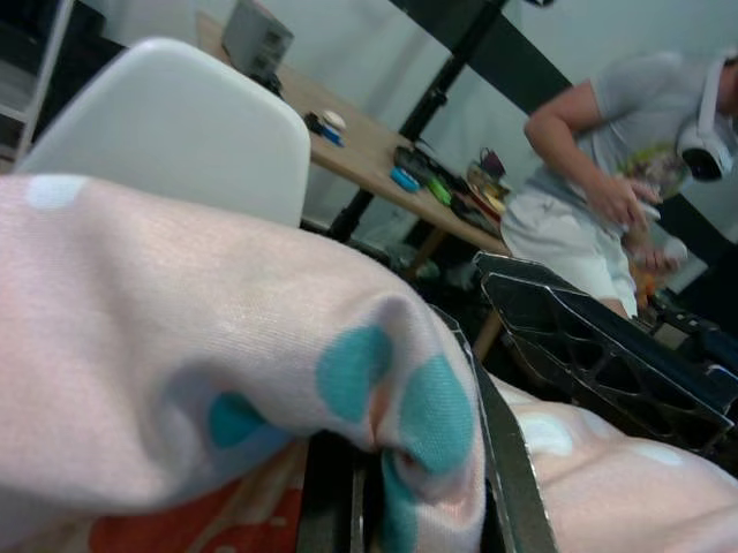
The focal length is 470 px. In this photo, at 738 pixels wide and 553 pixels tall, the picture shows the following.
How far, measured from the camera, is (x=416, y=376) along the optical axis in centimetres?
6.0

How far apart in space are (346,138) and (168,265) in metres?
1.04

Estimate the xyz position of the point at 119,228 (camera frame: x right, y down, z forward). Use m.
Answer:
(-0.035, -0.006, 0.065)

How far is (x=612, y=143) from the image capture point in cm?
115.7

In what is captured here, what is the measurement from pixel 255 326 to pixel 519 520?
42 mm

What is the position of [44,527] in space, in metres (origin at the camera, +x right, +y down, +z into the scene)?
(-0.047, 0.037, 0.068)

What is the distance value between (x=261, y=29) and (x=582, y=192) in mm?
800

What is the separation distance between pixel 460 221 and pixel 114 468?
114.5 cm

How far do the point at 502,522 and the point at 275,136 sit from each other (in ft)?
2.24

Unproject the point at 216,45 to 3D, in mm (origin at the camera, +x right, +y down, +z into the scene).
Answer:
(-321, -471, 971)

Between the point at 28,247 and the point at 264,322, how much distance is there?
0.04m

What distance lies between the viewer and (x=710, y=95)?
3.451 ft

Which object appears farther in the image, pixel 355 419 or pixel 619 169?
pixel 619 169

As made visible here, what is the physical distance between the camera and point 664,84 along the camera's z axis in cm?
108.1

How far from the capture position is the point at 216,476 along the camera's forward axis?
68 millimetres

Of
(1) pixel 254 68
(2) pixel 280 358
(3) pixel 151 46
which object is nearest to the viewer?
(2) pixel 280 358

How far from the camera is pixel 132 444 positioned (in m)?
0.06

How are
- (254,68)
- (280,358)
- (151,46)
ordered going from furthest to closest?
(254,68), (151,46), (280,358)

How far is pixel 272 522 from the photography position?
0.245 ft

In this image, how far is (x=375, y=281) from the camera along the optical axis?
66mm

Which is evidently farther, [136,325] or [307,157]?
[307,157]

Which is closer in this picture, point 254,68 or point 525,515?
point 525,515

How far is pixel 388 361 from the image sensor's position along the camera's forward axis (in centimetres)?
6.3
